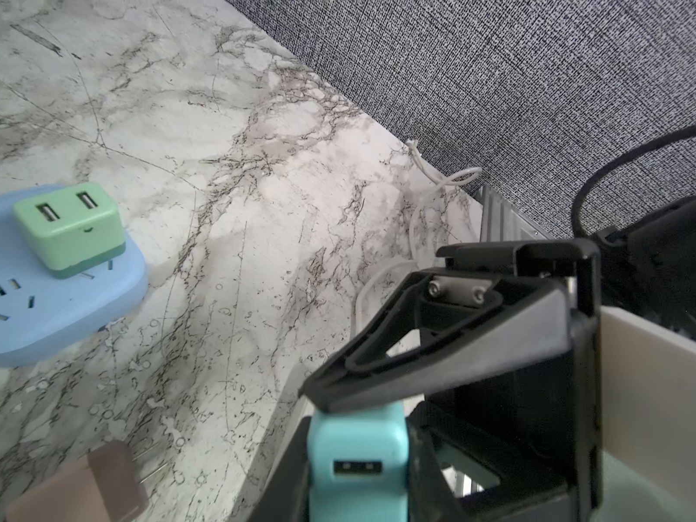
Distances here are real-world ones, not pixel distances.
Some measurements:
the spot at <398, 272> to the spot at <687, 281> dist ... 0.257 m
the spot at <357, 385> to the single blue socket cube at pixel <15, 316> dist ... 0.214 m
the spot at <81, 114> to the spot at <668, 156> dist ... 0.787 m
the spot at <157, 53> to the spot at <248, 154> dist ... 0.162 m
